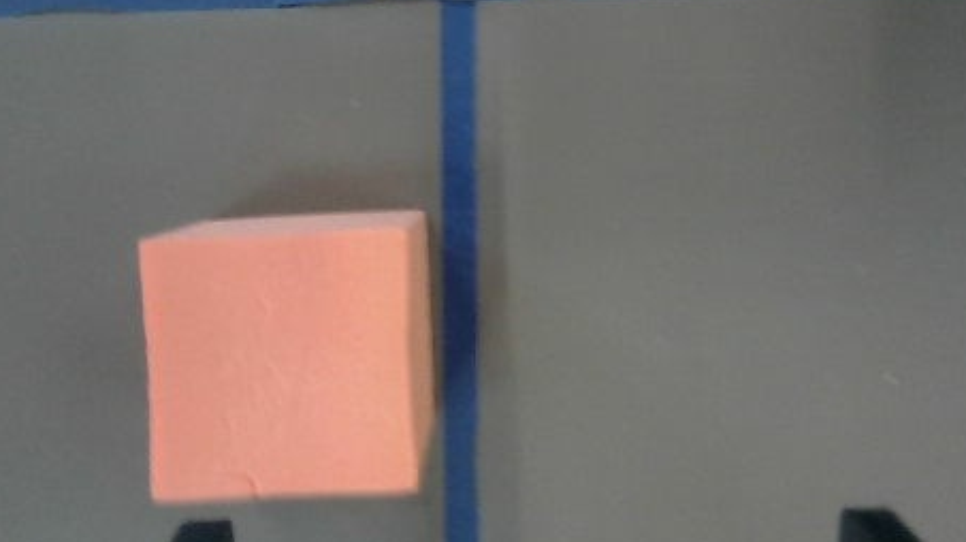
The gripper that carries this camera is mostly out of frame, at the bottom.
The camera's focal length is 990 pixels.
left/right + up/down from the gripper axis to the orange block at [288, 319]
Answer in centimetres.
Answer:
It's 5.0 cm left and 2.1 cm up in the gripper's frame.
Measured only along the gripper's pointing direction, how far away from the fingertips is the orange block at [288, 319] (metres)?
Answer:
About 0.061 m.
